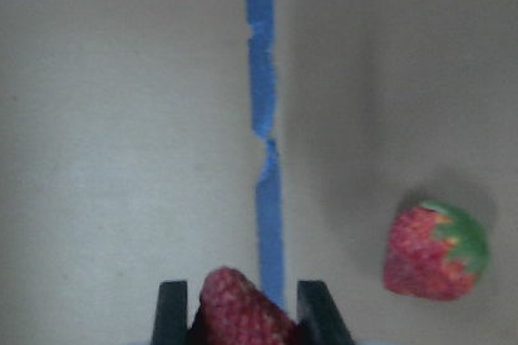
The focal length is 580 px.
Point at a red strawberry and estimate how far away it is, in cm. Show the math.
Position in the image: (438, 256)
Endpoints: (430, 297), (446, 205)
Apparent span = sqrt((446 - 430)^2 + (297 - 205)^2) = 93 px
True span ≈ 3.0 cm
Distance from the camera = focal length * true span / apparent span = 580 * 3.0 / 93 = 18.7 cm
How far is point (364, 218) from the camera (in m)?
0.21
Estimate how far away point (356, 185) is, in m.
0.21
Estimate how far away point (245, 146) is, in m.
0.21
